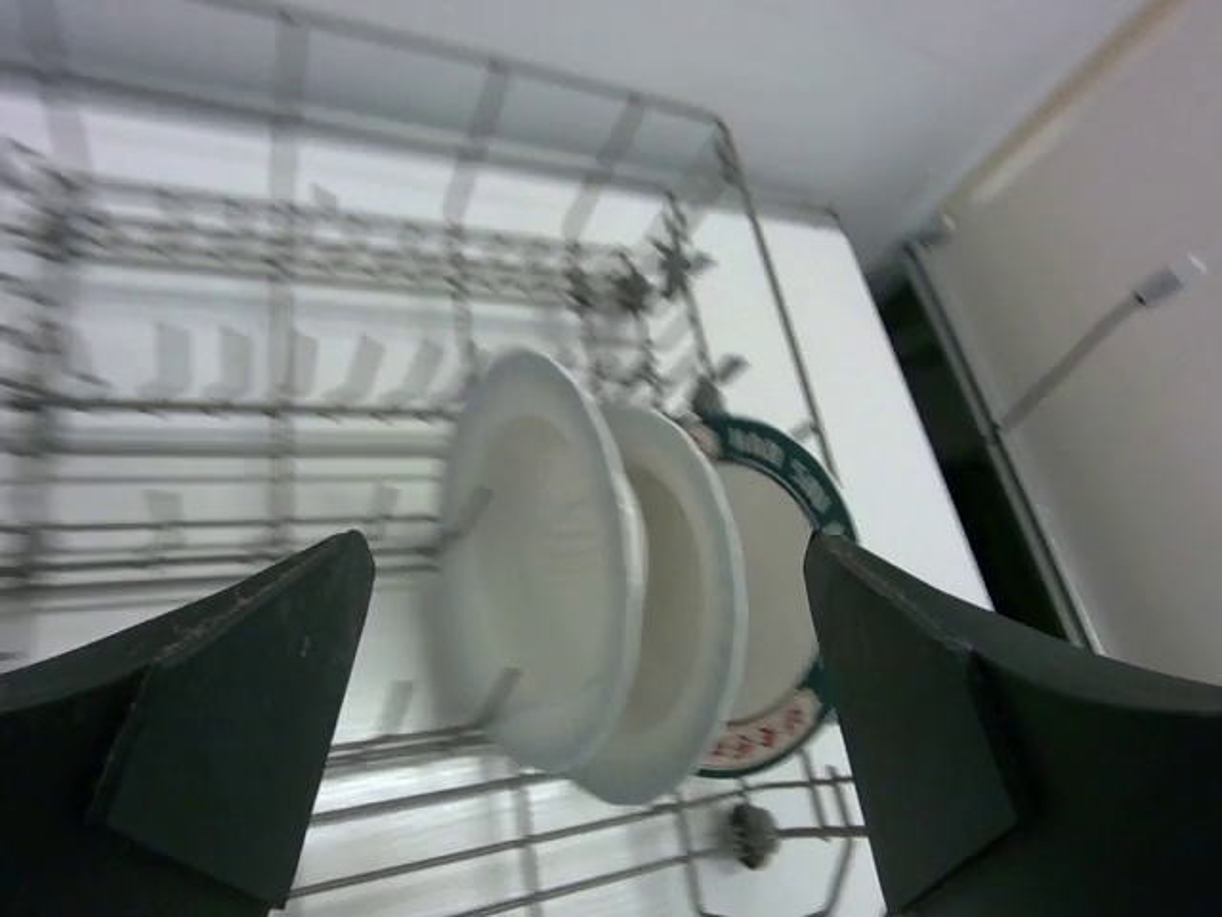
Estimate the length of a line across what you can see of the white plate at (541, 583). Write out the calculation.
Real size: about 17.9 cm
Edges: (532, 764), (551, 361)
Size in pixels = sqrt((551 - 532)^2 + (764 - 361)^2) = 403 px
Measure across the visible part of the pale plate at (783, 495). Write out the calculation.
Real size: about 15.8 cm
Edges: (771, 429), (780, 759)
Size in pixels = sqrt((780 - 771)^2 + (759 - 429)^2) = 330 px
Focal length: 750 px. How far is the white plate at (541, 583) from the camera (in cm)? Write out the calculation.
Distance from the camera = focal length * real size / size in pixels = 750 * 17.9 / 403 = 33.3 cm
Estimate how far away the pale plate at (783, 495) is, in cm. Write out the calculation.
Distance from the camera = focal length * real size / size in pixels = 750 * 15.8 / 330 = 35.9 cm
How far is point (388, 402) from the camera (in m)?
0.47
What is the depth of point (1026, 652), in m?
0.09
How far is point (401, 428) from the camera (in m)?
0.47
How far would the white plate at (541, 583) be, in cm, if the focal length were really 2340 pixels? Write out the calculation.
Distance from the camera = focal length * real size / size in pixels = 2340 * 17.9 / 403 = 103.9 cm
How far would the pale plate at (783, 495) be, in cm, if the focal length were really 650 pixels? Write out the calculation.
Distance from the camera = focal length * real size / size in pixels = 650 * 15.8 / 330 = 31.1 cm
